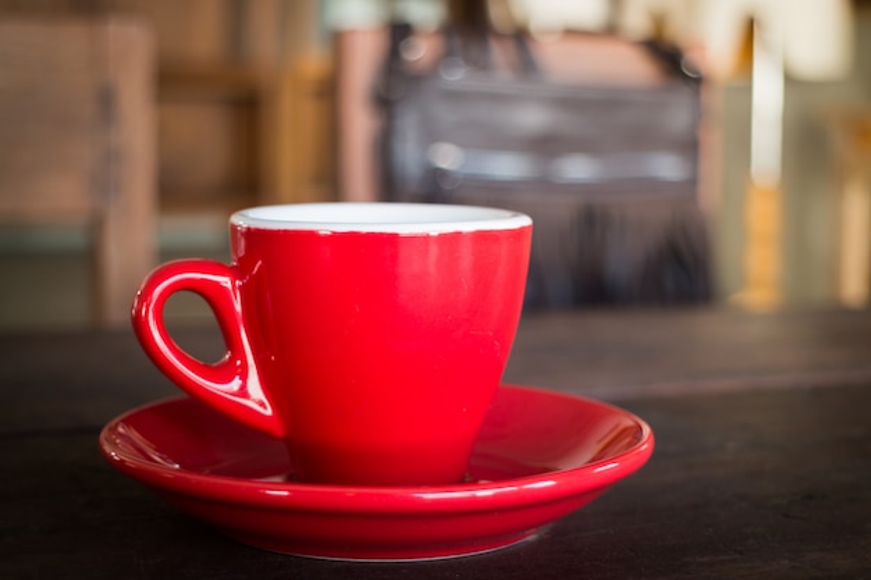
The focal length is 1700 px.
1. How far does the camera sit from the cup handle at (191, 372) in centimetres? No need to be exact. Answer in JSON.
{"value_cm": 48}
2. For the saucer rim at (395, 497) and the cup rim at (380, 219), whose distance to the camera is larger? Answer in JSON.
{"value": "cup rim"}
3. Quick check: how far is the saucer rim at (395, 497) from the cup rim at (380, 219) in centimetres? No need to be exact. Answer in JSON.
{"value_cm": 13}
4. Which object, the spot at pixel (195, 419) or the red coffee cup at (355, 331), has more distance to the camera? Answer in JSON.
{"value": "spot at pixel (195, 419)"}
5. Give me the depth of the red saucer at (384, 519). [centimetres] No need to be exact. Answer in JSON.
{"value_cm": 42}
6. Estimate the distance from the camera to the spot at pixel (402, 412). [centimetres] No need to be exact. Answer in JSON.
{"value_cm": 47}
